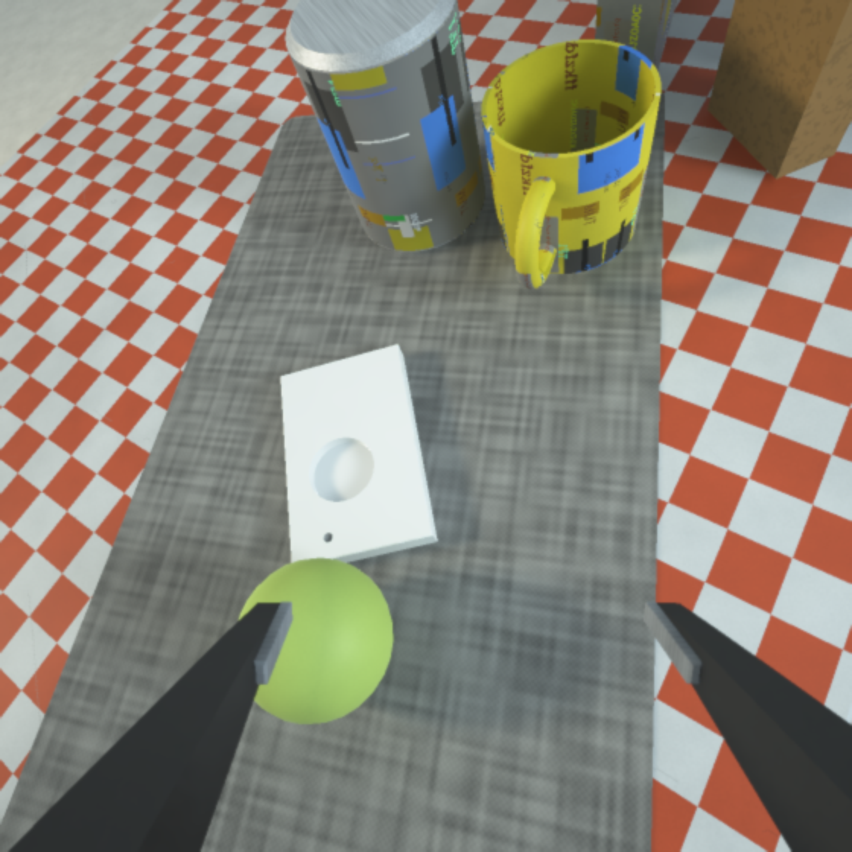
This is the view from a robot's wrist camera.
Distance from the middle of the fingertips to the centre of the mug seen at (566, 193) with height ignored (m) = 0.217
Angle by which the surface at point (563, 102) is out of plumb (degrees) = 1
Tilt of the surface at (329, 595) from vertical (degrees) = 53
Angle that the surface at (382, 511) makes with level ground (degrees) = 0
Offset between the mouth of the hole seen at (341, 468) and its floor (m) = 0.006
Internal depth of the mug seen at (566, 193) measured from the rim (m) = 0.068
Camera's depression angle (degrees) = 62
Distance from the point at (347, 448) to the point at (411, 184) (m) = 0.129
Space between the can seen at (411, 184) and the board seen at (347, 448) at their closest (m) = 0.064
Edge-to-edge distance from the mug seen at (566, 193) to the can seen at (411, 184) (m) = 0.010
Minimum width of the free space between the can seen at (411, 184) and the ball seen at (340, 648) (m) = 0.175
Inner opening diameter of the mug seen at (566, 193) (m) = 0.069
